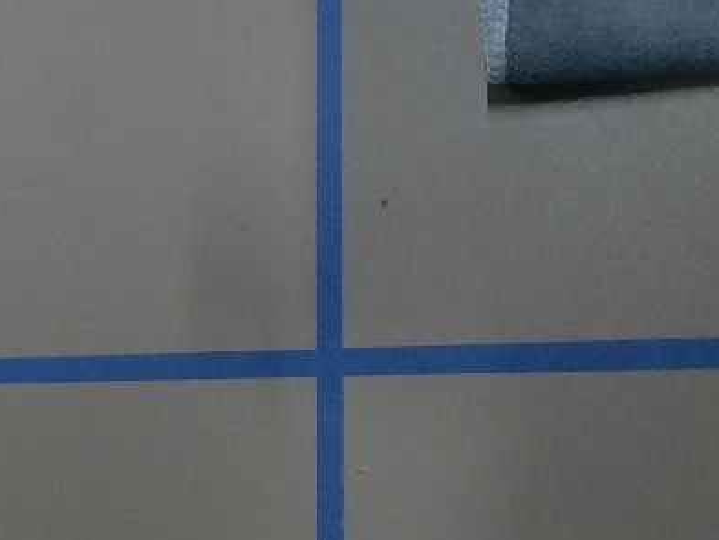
viewer distance to point (x=460, y=507)	11.2 inches
distance from camera to point (x=167, y=321)	12.6 inches
camera proximity point (x=258, y=15) vs point (x=692, y=489)	point (x=692, y=489)
point (x=562, y=196) distance to camera	11.4 inches
depth to point (x=450, y=312)	11.6 inches
point (x=630, y=495) distance from viewpoint	10.7 inches
